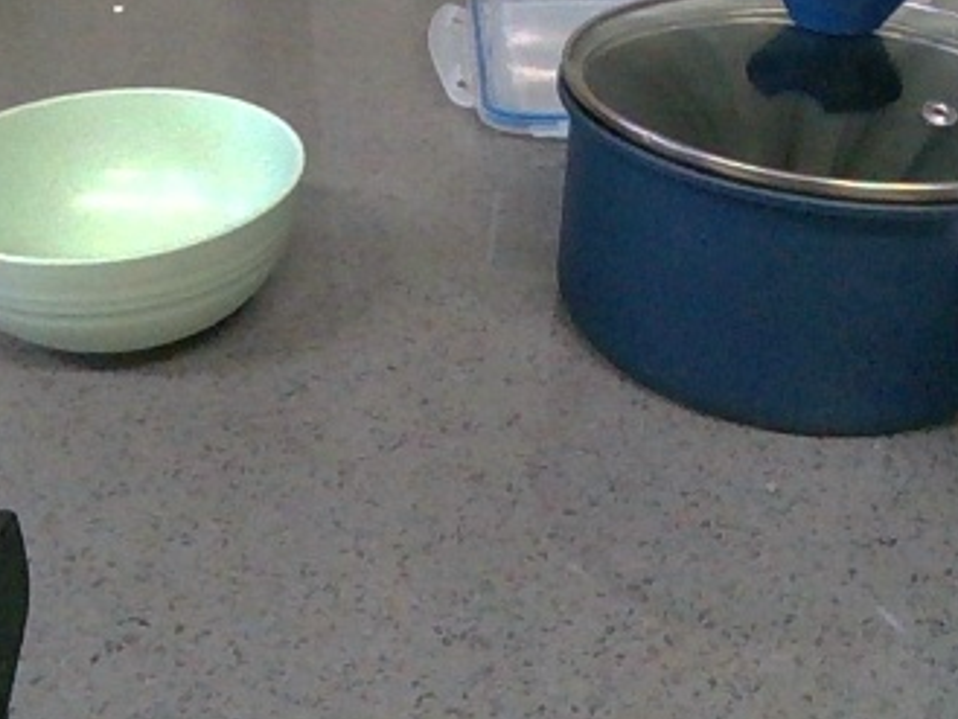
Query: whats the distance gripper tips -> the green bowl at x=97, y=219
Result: 36.7 cm from the fingertips.
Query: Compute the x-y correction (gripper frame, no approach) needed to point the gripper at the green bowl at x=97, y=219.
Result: It's 12.0 cm to the left and 13.1 cm down in the gripper's frame.
